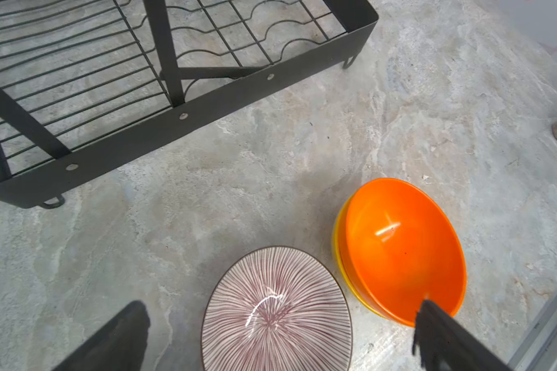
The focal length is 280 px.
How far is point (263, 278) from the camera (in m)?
0.24
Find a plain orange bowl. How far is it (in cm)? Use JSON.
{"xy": [399, 247], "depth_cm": 26.3}
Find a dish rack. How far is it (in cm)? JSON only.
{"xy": [75, 70], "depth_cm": 31.0}
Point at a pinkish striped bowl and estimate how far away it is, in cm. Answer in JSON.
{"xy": [276, 332], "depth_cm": 24.5}
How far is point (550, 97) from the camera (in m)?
0.44
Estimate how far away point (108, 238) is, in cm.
26.1
